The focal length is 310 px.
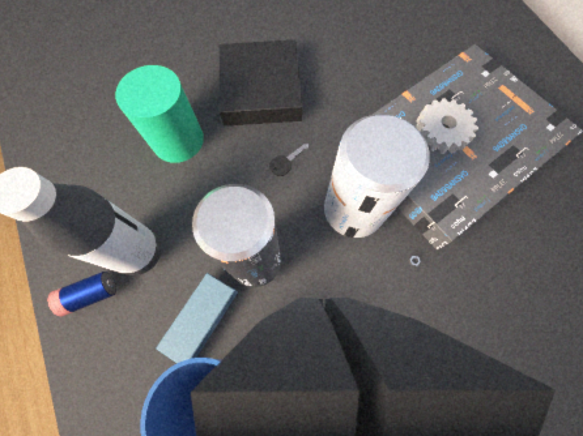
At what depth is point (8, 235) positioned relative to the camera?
113.9 cm

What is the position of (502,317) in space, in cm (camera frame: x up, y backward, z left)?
(-9.9, -30.0, -20.9)

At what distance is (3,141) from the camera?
1.215 ft

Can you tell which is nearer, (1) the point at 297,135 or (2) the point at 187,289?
(2) the point at 187,289

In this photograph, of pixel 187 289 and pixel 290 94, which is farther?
pixel 290 94

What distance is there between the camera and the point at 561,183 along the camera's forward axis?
0.351 metres

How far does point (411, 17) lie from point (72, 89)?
0.460m

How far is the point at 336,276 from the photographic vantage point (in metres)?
0.315

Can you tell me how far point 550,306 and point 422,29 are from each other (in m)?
0.376

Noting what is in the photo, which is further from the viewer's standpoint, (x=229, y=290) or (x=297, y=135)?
(x=297, y=135)

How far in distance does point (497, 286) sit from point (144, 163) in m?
0.407

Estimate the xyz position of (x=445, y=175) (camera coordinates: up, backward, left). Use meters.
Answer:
(0.043, -0.317, -0.157)

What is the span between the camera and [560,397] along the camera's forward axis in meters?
0.276

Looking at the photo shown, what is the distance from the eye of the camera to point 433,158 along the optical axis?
1.062 ft

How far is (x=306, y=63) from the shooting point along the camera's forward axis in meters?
0.411

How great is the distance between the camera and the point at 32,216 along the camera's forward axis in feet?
0.606

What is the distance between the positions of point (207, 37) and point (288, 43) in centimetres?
12.1
